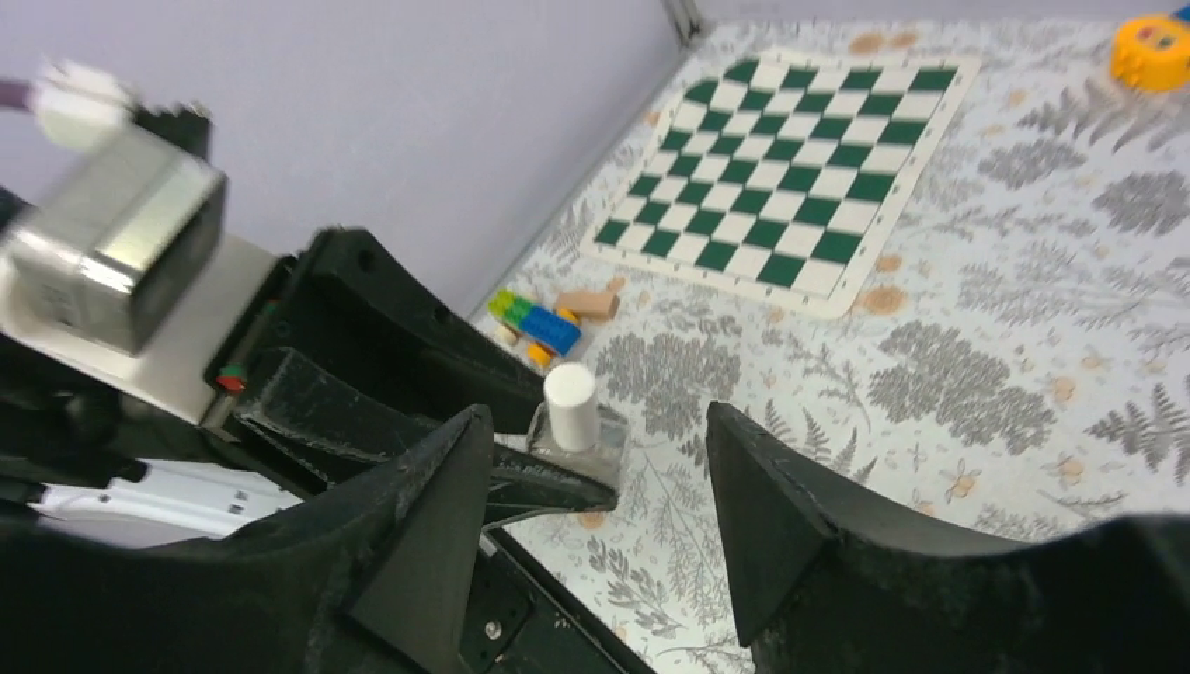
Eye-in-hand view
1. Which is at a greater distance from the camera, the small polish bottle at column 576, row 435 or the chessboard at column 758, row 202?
chessboard
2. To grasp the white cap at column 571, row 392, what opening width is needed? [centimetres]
1.5
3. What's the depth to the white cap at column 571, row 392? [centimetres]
18.1
